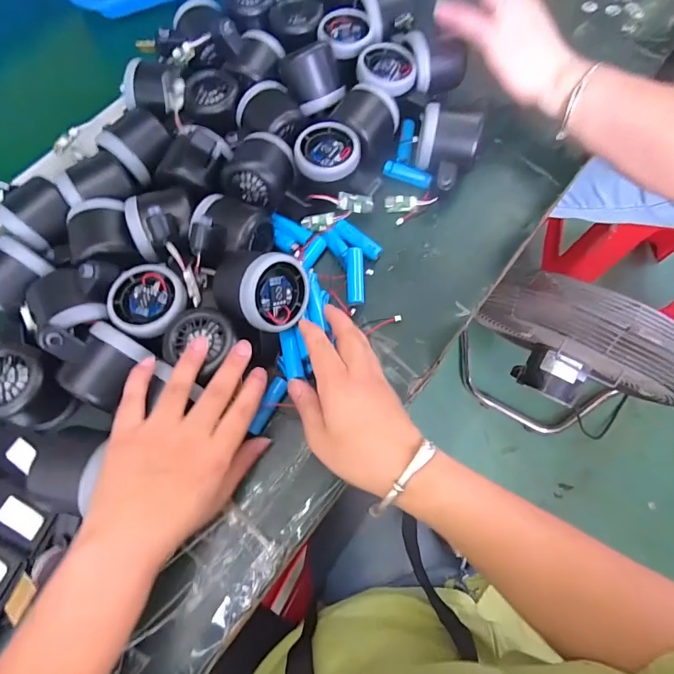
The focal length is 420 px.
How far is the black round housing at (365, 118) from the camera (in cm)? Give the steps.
Edges: (336, 107), (389, 154)
Real span ≈ 6.9 cm
Apparent span = √((389 − 336)² + (154 − 107)²) = 71 px
Depth = focal length × real span / apparent span = 420 × 6.9 / 71 = 40.8 cm
